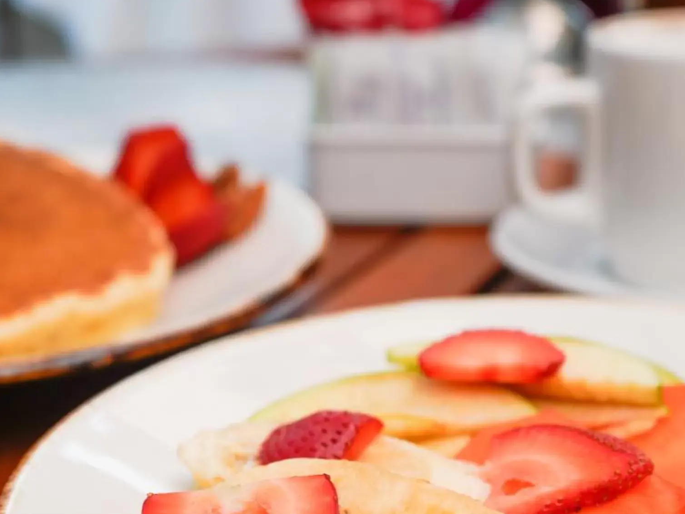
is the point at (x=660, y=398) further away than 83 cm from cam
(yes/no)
no
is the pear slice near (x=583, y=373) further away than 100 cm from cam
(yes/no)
no
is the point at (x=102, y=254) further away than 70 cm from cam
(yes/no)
no
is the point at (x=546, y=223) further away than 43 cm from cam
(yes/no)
yes
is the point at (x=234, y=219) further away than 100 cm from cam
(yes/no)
no
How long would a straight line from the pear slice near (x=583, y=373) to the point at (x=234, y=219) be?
19.7 cm
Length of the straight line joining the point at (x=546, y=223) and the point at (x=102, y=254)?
17.2 cm
